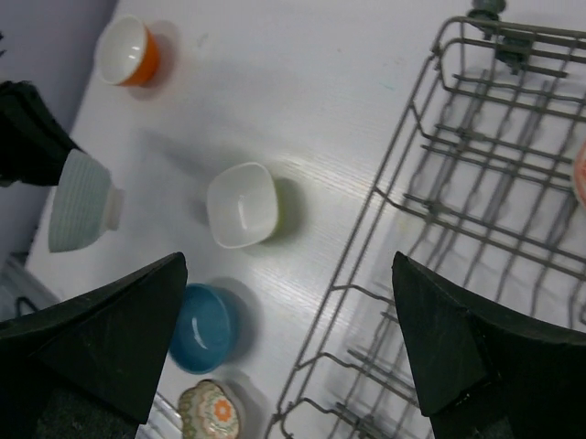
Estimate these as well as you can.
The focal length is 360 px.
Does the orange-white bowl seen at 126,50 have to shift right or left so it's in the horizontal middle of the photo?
Right.

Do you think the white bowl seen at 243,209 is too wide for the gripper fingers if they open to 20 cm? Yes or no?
No.

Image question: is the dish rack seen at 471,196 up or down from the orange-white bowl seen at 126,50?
Down.

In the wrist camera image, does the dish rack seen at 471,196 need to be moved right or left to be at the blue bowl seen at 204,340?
Left.

